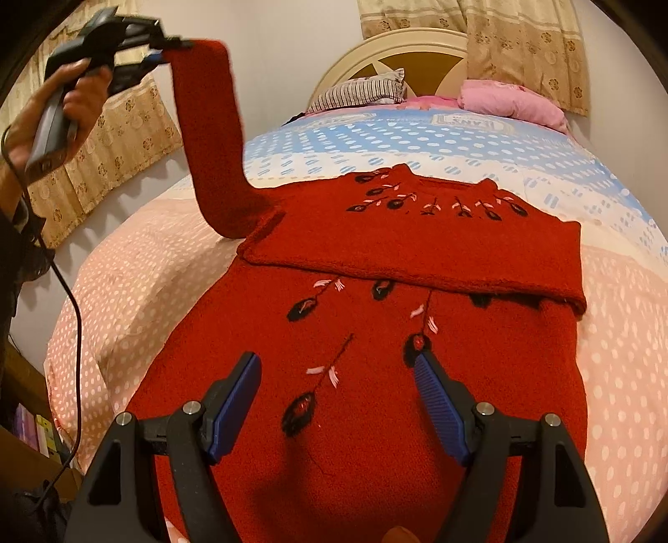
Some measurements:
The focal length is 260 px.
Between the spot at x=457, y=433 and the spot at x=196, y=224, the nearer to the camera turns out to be the spot at x=457, y=433.
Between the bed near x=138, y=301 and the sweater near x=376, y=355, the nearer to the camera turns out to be the sweater.
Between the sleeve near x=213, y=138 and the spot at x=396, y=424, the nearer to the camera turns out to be the spot at x=396, y=424.
